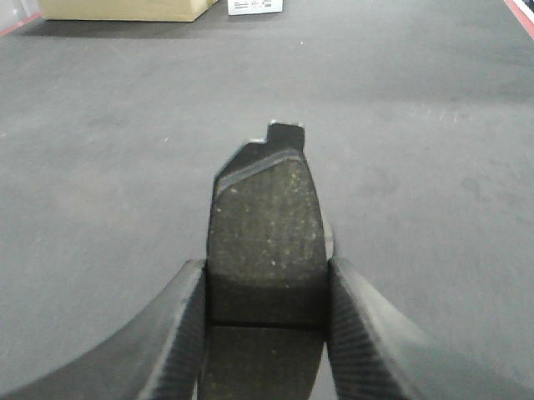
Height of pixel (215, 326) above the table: 0.22 m
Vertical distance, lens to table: 0.33 m
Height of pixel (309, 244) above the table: 0.24 m
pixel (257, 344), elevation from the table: 0.22 m
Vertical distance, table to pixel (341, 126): 0.00 m
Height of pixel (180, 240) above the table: 0.00 m
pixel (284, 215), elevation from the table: 0.24 m
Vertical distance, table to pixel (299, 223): 0.24 m
